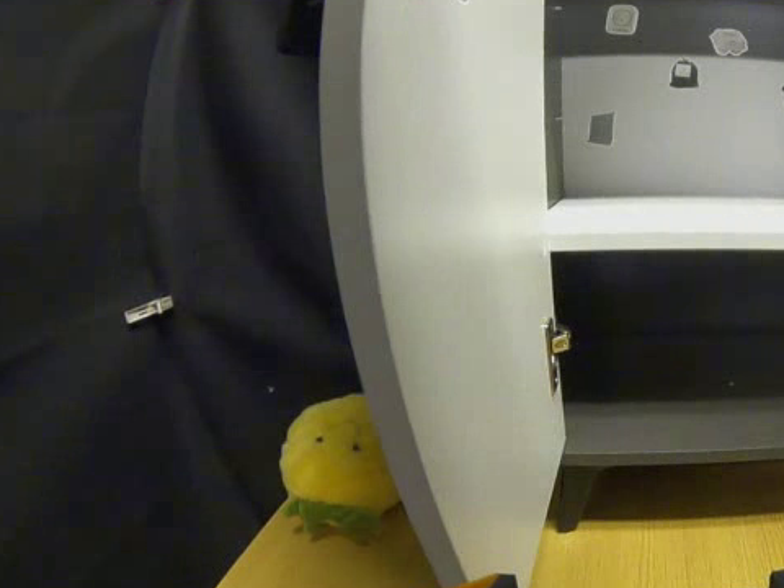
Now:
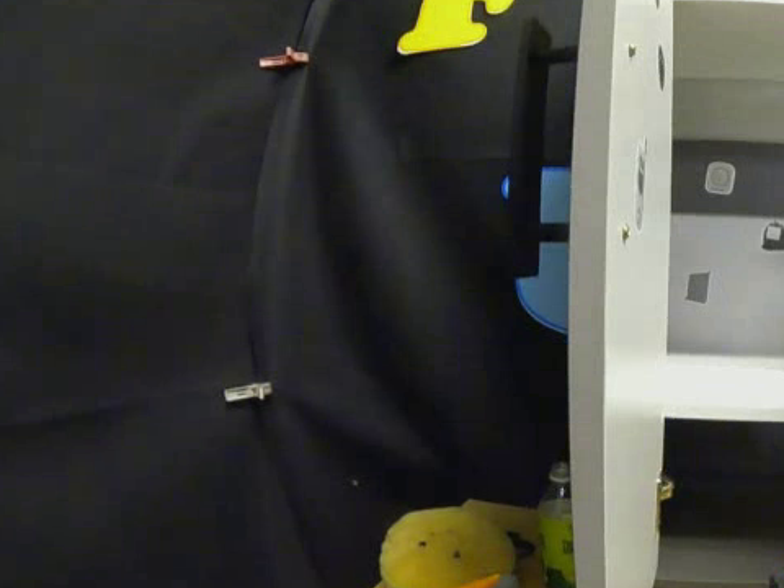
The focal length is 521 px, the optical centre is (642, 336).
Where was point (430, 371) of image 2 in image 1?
[328, 259]
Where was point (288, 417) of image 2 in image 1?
[193, 330]
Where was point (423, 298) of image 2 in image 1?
[315, 182]
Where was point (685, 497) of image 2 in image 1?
[589, 353]
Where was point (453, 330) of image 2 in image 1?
hidden
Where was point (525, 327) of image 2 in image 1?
hidden
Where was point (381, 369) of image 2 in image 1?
[280, 265]
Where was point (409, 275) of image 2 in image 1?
[298, 160]
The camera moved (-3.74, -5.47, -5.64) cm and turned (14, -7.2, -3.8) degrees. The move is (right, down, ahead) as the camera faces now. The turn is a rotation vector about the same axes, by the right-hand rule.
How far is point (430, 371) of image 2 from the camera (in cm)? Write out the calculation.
Match in image 1: (328, 259)
Lens distortion: too large to triangulate
Depth by eye ≈ 87.2 cm
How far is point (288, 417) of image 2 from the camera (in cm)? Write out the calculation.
Match in image 1: (193, 330)
Lens distortion: too large to triangulate
Depth by eye ≈ 81.5 cm
